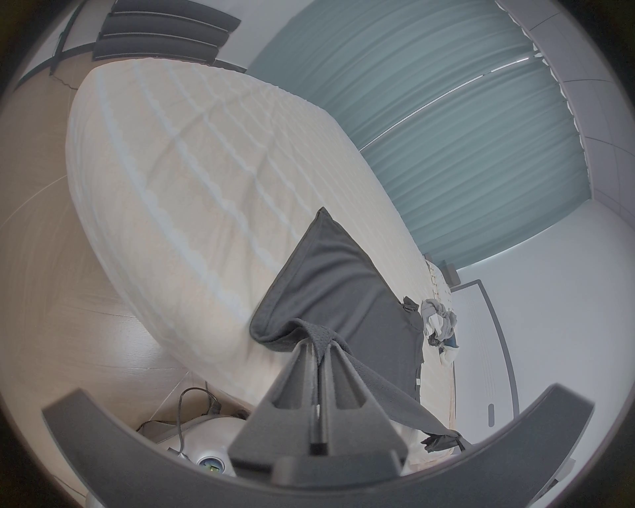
the spot at pixel x=314, y=240 camera depth - 305 millimeters
front-most of the spot at pixel x=300, y=199, the spot at pixel x=236, y=263 - the spot at pixel x=236, y=263
sensor-to-spot at pixel x=358, y=189 distance - 656 millimeters
